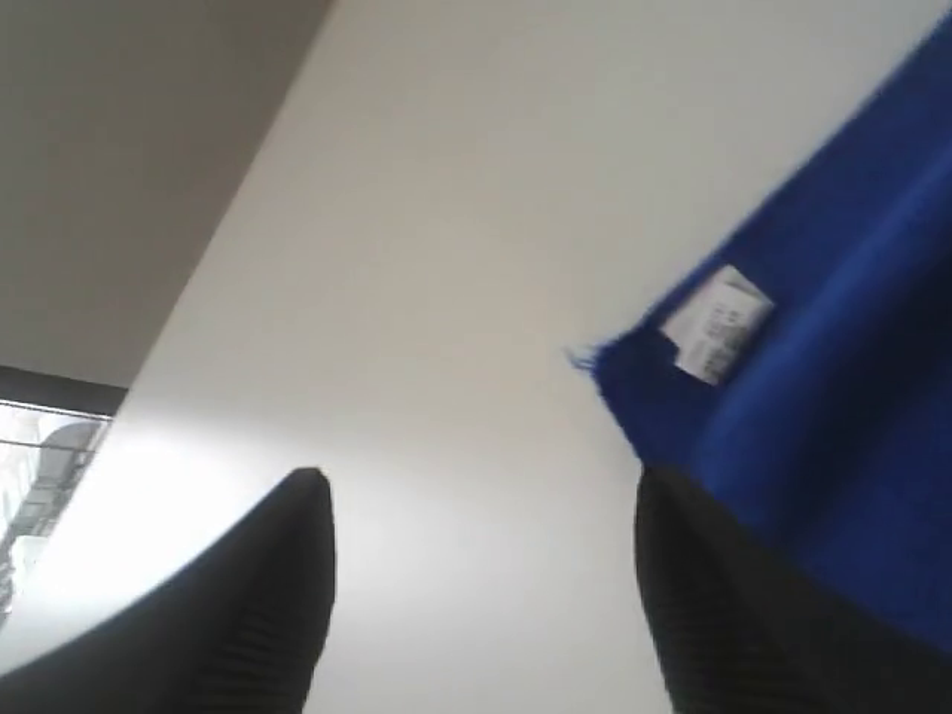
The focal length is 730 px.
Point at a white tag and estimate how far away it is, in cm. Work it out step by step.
Location: (717, 344)
Endpoints: (677, 368), (751, 283)
Apparent size = √((751 − 677)² + (368 − 283)²) = 113 px
Physical size ≈ 3.0 cm
Depth = focal length × physical size / apparent size = 730 × 3.0 / 113 = 19.4 cm
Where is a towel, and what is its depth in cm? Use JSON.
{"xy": [833, 403], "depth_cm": 16.9}
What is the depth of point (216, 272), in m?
0.450
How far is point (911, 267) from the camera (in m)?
0.165
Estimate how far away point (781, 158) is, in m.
0.198
